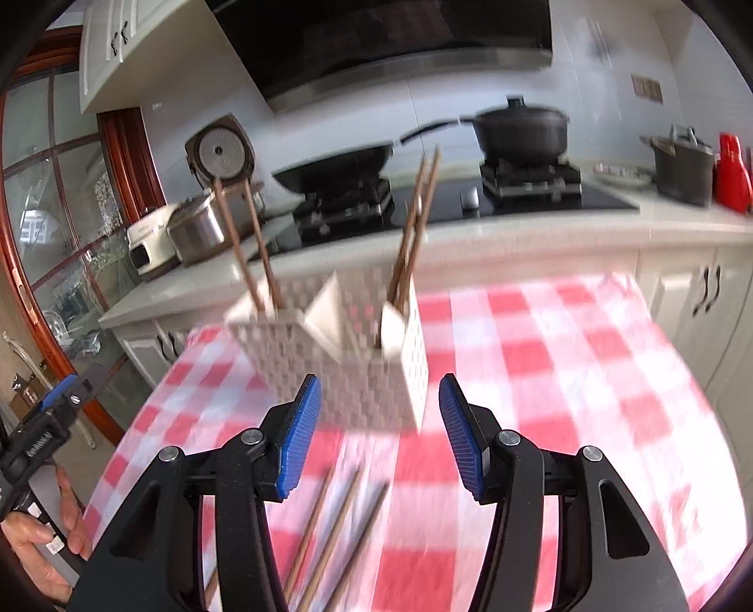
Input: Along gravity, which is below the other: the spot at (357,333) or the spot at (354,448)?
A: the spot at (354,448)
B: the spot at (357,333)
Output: A
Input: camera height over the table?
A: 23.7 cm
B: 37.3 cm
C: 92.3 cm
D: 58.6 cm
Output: A
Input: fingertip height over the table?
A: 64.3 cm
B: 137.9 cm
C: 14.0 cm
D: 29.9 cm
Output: C
